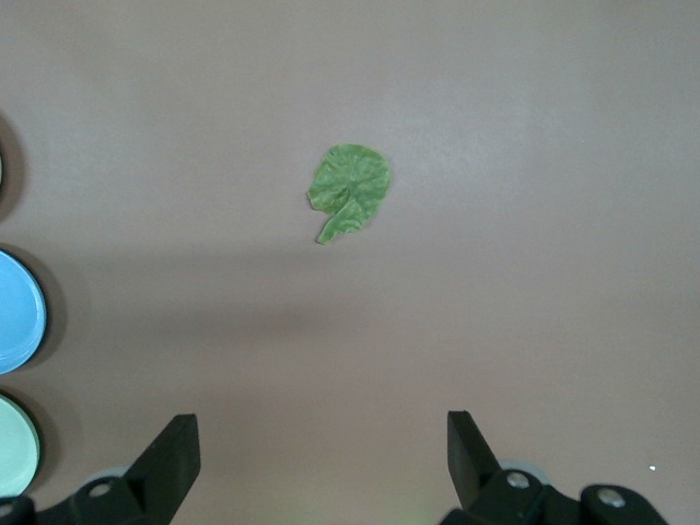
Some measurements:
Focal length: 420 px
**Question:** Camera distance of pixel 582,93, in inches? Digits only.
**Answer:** 22

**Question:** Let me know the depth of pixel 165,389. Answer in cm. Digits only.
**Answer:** 65

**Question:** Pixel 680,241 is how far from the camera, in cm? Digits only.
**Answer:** 60

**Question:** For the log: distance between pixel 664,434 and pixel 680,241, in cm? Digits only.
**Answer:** 30

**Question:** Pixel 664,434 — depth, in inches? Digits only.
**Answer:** 26

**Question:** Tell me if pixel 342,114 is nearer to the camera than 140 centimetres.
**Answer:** yes

